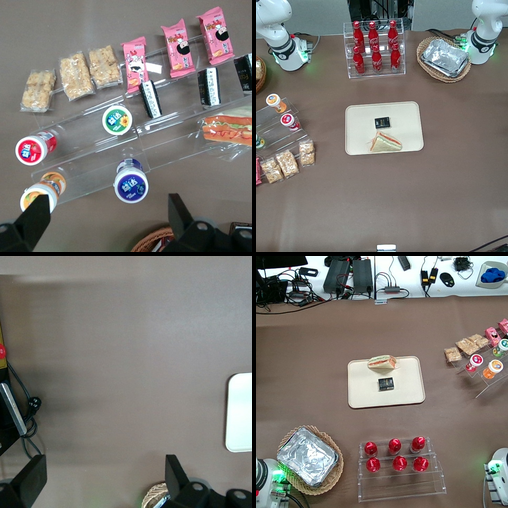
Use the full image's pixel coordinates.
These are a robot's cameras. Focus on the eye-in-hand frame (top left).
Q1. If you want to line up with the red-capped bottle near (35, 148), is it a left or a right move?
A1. Left

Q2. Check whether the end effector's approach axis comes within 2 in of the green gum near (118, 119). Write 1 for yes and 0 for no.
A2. 1

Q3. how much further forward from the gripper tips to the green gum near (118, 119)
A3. 22.6 cm

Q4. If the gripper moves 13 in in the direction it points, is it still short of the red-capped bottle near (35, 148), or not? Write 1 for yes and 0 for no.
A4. 0

